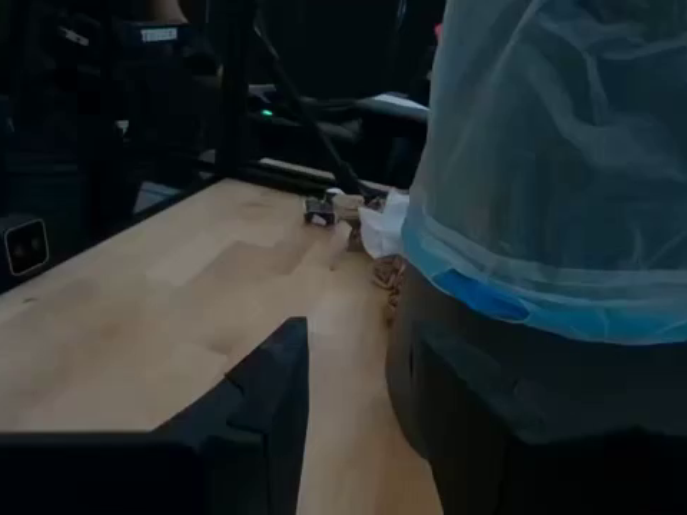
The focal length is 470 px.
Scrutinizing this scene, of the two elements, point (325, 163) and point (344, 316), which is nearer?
point (344, 316)

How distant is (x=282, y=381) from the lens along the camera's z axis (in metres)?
0.07

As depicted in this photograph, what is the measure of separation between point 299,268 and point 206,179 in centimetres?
31.4

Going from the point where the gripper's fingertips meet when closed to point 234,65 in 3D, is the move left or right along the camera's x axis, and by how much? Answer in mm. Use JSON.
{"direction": "left", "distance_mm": 179}

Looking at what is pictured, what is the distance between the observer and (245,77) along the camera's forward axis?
0.72m

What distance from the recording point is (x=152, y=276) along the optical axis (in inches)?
19.15

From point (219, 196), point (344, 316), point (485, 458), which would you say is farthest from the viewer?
point (219, 196)

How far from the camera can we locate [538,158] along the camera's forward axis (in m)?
0.21

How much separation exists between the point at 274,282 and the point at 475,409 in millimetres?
465

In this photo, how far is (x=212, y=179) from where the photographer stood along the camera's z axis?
78.4 centimetres

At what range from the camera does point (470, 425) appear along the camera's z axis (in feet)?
0.23

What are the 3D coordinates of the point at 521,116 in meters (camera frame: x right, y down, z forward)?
(0.082, -0.065, 0.212)

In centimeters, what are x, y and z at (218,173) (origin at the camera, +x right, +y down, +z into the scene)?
(-22.2, -14.8, 79.1)

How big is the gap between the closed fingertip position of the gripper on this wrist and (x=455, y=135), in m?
0.16

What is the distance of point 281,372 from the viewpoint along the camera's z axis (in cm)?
7.3

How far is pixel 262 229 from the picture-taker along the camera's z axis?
2.148 ft

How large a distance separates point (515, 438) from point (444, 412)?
0.03 metres

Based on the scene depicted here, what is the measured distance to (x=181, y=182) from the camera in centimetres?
74.1

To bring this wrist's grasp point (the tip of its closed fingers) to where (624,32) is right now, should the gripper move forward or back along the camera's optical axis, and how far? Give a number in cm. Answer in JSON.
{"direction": "forward", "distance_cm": 7.9}

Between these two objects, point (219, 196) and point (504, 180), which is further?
point (219, 196)

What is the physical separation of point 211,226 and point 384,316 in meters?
0.29

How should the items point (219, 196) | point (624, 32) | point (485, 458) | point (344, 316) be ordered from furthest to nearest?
point (219, 196), point (344, 316), point (624, 32), point (485, 458)

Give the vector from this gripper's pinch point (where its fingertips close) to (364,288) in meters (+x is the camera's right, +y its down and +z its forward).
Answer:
(0.020, 0.019, 0.444)

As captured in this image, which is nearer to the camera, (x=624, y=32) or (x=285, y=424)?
(x=285, y=424)

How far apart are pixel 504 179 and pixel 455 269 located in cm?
5.0

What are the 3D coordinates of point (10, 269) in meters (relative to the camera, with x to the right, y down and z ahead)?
(-0.324, 0.012, 0.420)

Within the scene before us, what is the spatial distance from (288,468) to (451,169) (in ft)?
0.65
